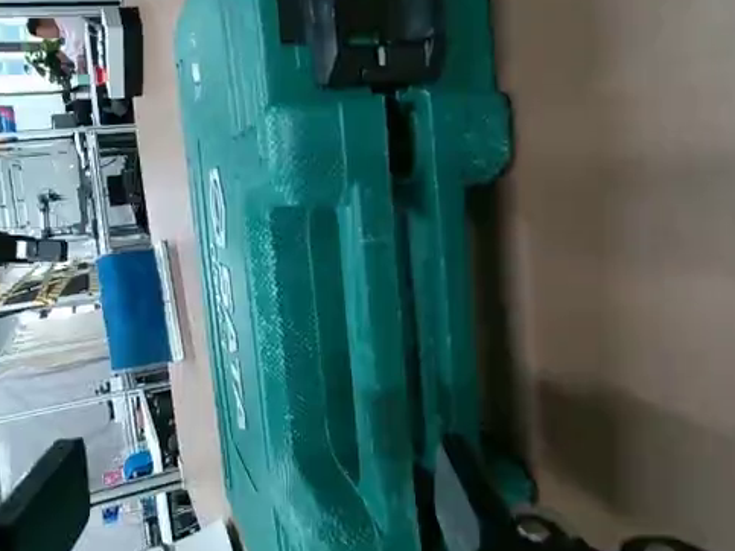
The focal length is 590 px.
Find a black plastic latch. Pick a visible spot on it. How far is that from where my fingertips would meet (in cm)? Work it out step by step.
Where the fingertips would meet: at (266, 439), depth ≈ 15.6 cm
Black plastic latch: at (365, 9), depth ≈ 18.4 cm
Forward = object depth - fingertip depth = 18.4 - 15.6 = 2.8 cm
Right of the fingertips ≈ 3.0 cm
Down from the fingertips ≈ -12.4 cm
Distance = √(forward² + right² + down²) = √(2.8² + 3.0² + (-12.4)²) = 13.1 cm
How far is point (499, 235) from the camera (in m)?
0.223
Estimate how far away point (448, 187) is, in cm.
19.4
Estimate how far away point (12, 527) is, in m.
0.105
